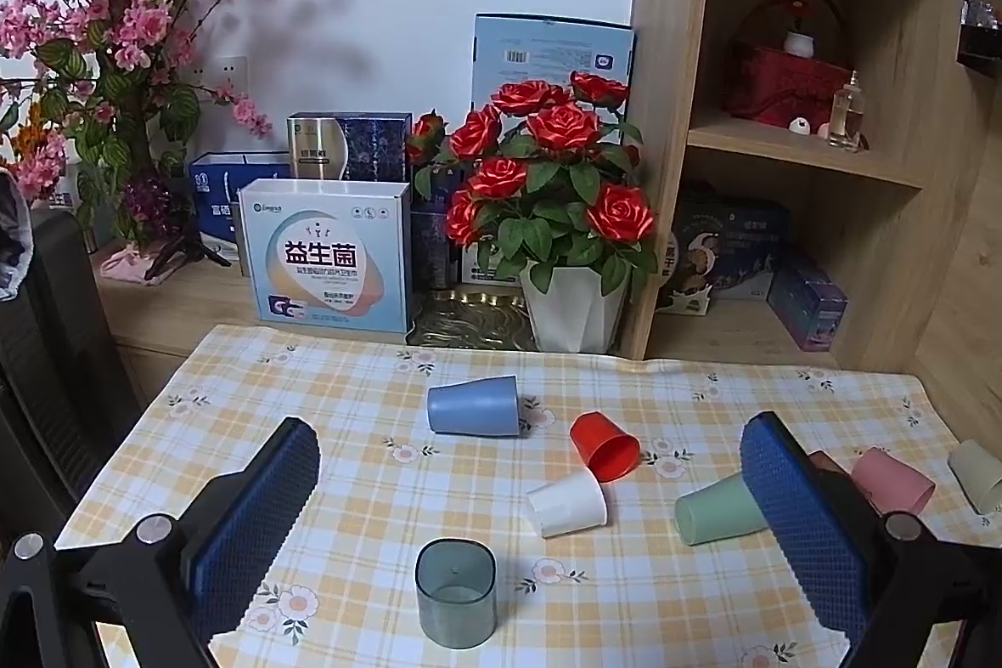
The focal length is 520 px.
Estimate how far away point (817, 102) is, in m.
0.749
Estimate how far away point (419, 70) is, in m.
0.930
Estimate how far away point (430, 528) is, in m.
0.479
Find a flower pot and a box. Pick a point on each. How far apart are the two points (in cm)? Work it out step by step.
Flower pot: pixel (573, 303), depth ~ 71.9 cm
Box: pixel (324, 254), depth ~ 77.7 cm
Difference across the image ~ 38.6 cm
Depth difference = 77.7 - 71.9 = 5.8 cm
Distance = sqrt(difference across the image**2 + depth difference**2) = sqrt(38.6**2 + 5.8**2) = 39.0 cm
